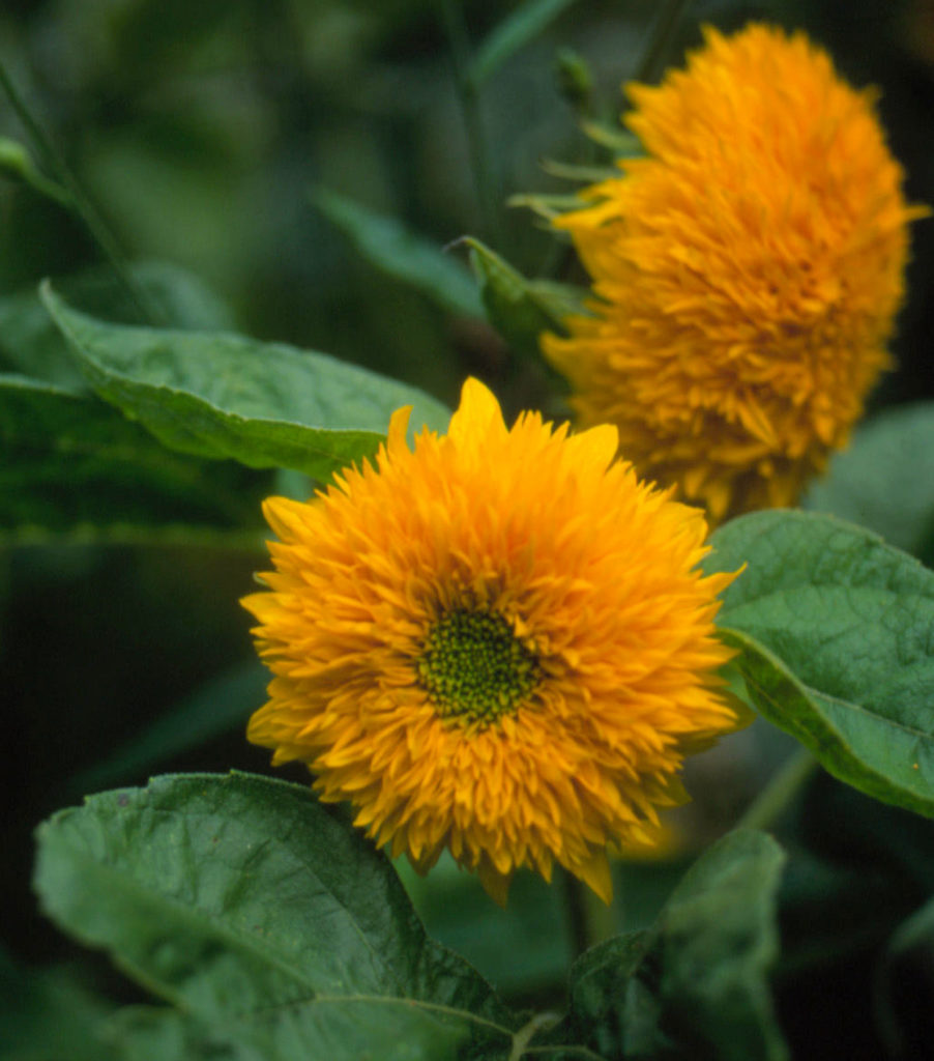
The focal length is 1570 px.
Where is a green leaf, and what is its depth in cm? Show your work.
Position in the image: (239, 393)
Endpoints: (75, 354), (440, 428)
Size in pixels = sqrt((440 - 75)^2 + (428 - 354)^2) = 372 px
Physical size: about 10.1 cm
Depth = focal length * physical size / size in pixels = 1570 * 10.1 / 372 = 42.6 cm
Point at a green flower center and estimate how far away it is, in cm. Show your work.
Position in the image: (476, 666)
Endpoints: (429, 631), (522, 700)
Size in pixels = sqrt((522 - 429)^2 + (700 - 631)^2) = 116 px
Physical size: about 2.7 cm
Depth = focal length * physical size / size in pixels = 1570 * 2.7 / 116 = 36.5 cm
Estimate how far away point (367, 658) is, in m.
0.36
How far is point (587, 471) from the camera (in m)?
0.37
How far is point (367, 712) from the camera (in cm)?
36.1
